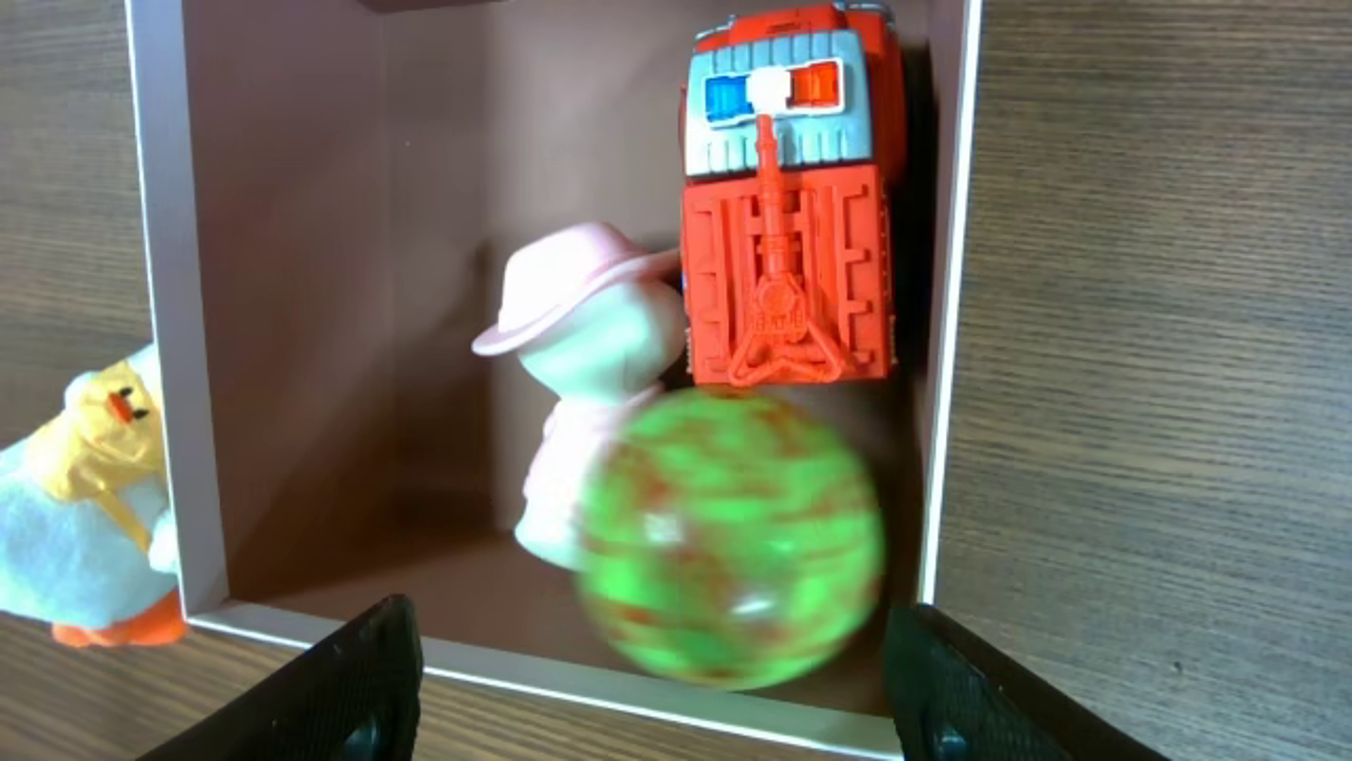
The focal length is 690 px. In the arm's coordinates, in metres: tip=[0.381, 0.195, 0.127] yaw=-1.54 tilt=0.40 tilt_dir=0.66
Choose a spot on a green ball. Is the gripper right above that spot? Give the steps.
Green ball: pixel (729, 571)
Where the gripper would land: (728, 519)
Offset right in the image: about 0.001 m
Offset up in the image: about -0.010 m
Image right, in the arm's axes = (cos(yaw), sin(yaw)) = (cos(-1.54), sin(-1.54)) = (0.031, -1.000)
Image up, in the arm's axes = (-sin(yaw), cos(yaw)) = (1.000, 0.031)
Move = offset right * image right + offset up * image up = 0.001 * (0.031, -1.000) + (-0.010) * (1.000, 0.031) = (-0.010, -0.001) m
Goal = tip + move = (0.381, 0.195) + (-0.010, -0.001) = (0.371, 0.194) m
Distance to move = sqrt((-0.010)^2 + (-0.001)^2) = 0.010 m
Lined up (within 0.02 m)? 0.010 < 0.02, so yes
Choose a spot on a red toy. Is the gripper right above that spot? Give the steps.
Red toy: pixel (795, 98)
Where the gripper would land: (728, 519)
Offset right in the image: about 0.011 m
Offset up in the image: about 0.089 m
Image right, in the arm's axes = (cos(yaw), sin(yaw)) = (cos(-1.54), sin(-1.54)) = (0.031, -1.000)
Image up, in the arm's axes = (-sin(yaw), cos(yaw)) = (1.000, 0.031)
Move = offset right * image right + offset up * image up = 0.011 * (0.031, -1.000) + 0.089 * (1.000, 0.031) = (0.089, -0.008) m
Goal = tip + move = (0.381, 0.195) + (0.089, -0.008) = (0.470, 0.187) m
Distance to move = sqrt(0.089^2 + (-0.008)^2) = 0.089 m
Lined up (within 0.02 m)? 0.089 >= 0.02, so no
